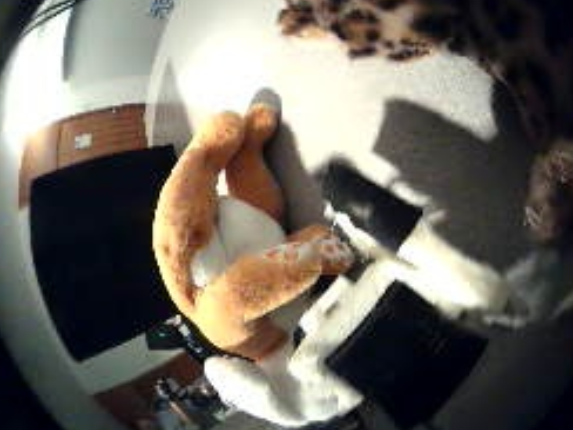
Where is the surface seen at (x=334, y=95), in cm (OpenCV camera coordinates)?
(2.5, -6.4, 8.1)

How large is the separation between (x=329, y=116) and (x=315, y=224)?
6.7 centimetres

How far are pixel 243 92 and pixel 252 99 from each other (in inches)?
0.61

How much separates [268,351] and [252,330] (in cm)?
2.1

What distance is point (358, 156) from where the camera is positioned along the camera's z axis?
85 millimetres

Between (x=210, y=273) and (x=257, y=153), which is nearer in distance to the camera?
(x=210, y=273)

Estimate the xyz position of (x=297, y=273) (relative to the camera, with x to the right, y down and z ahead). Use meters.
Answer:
(0.004, 0.023, 0.067)

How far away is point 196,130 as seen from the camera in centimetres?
20.0

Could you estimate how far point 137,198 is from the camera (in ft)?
0.717

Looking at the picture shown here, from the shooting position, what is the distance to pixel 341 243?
0.092 meters

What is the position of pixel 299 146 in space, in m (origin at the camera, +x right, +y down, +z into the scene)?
(0.008, -0.043, 0.107)

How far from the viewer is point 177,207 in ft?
0.248

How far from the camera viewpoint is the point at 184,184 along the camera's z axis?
0.080 m

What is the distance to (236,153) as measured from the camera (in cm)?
10.9

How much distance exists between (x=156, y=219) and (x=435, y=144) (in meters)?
0.138

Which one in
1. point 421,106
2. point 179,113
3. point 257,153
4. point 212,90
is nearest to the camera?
point 421,106

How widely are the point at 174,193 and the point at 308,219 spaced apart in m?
0.083

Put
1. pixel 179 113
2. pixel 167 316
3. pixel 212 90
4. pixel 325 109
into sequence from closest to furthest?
pixel 325 109
pixel 212 90
pixel 167 316
pixel 179 113

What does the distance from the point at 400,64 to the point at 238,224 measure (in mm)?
115

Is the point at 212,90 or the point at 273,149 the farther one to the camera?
the point at 212,90

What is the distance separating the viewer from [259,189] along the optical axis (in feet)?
0.371

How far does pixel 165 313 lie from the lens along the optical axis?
193 millimetres
